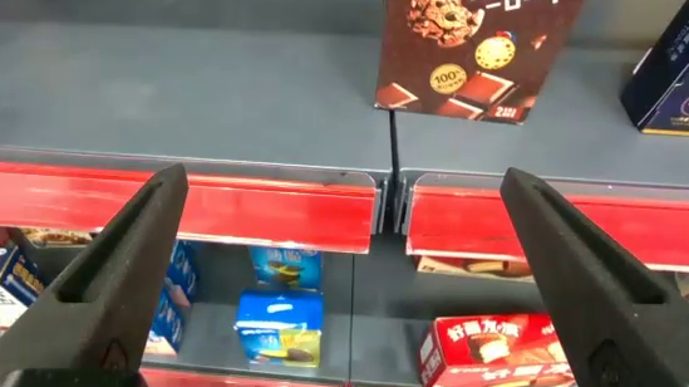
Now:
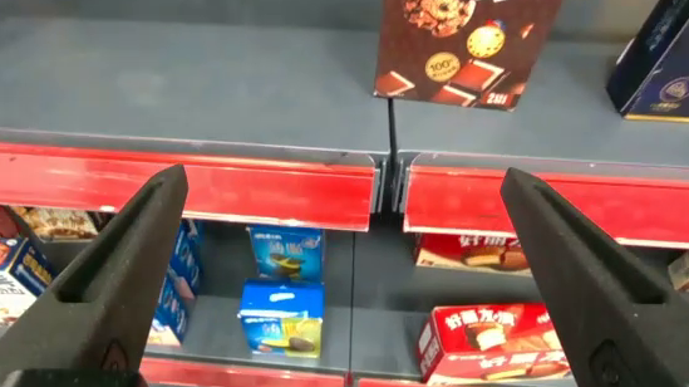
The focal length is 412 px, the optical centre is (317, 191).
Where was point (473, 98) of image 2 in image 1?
[480, 111]
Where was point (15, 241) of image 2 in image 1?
[5, 250]
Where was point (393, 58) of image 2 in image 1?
[395, 69]
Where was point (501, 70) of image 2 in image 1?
[511, 83]
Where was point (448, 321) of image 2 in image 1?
[450, 332]
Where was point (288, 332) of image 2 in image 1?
[286, 343]
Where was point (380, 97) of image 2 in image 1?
[382, 109]
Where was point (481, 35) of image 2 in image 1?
[490, 46]
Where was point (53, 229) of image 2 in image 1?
[46, 234]
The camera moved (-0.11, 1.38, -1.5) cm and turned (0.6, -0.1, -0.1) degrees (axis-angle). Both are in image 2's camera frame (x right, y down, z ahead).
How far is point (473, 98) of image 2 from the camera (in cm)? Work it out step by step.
In image 1: (480, 111)
Lens distortion: small
Corrected for the turn = (480, 111) rotated by (-0.6, 0.1, 0.1) degrees = (481, 116)
Parallax in y = 116 − 98 = 18 px
Pixels from centre = 116 − 191 = -75 px
Depth = (focal length × move down − pixels from centre × move ahead) / parallax = (412 × 1.38 − (-75) × (-1.5)) / 18 = (568.56 − 112.5) / 18 = 456.06 / 18 = 25.3 cm
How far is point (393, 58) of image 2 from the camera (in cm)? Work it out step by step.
In image 1: (395, 69)
Lens distortion: small
Corrected for the turn = (395, 69) rotated by (-0.6, 0.1, 0.1) degrees = (396, 74)
Parallax in y = 74 − 58 = 16 px
Pixels from centre = 74 − 191 = -117 px
Depth = (focal length × move down − pixels from centre × move ahead) / parallax = (412 × 1.38 − (-117) × (-1.5)) / 16 = (568.56 − 175.5) / 16 = 393.06 / 16 = 24.6 cm
